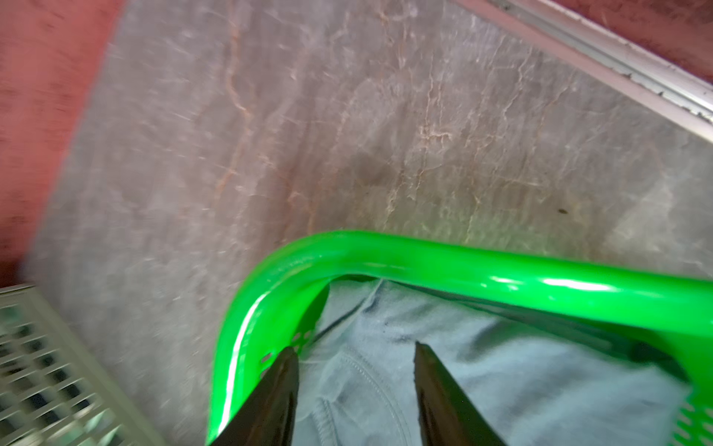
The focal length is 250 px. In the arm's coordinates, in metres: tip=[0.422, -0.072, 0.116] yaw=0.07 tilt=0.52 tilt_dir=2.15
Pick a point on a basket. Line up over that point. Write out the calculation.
Basket: pixel (632, 291)
Going straight down, the gripper lands at: (389, 286)
Offset right in the picture ~ 0.102 m
Offset up in the picture ~ 0.026 m
Picture right, in the arm's axes = (cos(yaw), sin(yaw)) = (cos(0.07), sin(0.07)) = (0.998, 0.070)
Picture up, in the arm's axes = (-sin(yaw), cos(yaw)) = (-0.070, 0.998)
Move = offset right * picture right + offset up * picture up = 0.102 * (0.998, 0.070) + 0.026 * (-0.070, 0.998) = (0.100, 0.033) m
New position = tip + move = (0.422, -0.072) + (0.100, 0.033) = (0.522, -0.039) m
Length of the move = sqrt(0.100**2 + 0.033**2) = 0.105 m
Already lined up (within 0.02 m)? 0.105 >= 0.02, so no
